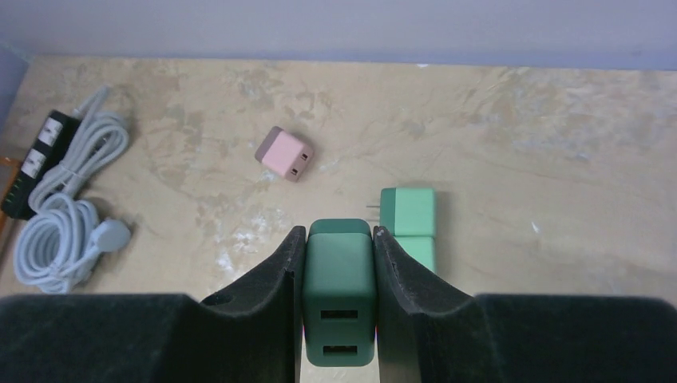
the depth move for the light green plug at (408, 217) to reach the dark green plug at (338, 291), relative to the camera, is closer
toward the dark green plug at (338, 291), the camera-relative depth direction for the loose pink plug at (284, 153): closer
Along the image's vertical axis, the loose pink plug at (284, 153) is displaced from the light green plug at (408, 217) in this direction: up.
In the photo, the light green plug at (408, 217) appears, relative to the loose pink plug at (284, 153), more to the right.
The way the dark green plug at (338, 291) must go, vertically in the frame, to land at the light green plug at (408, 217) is up.
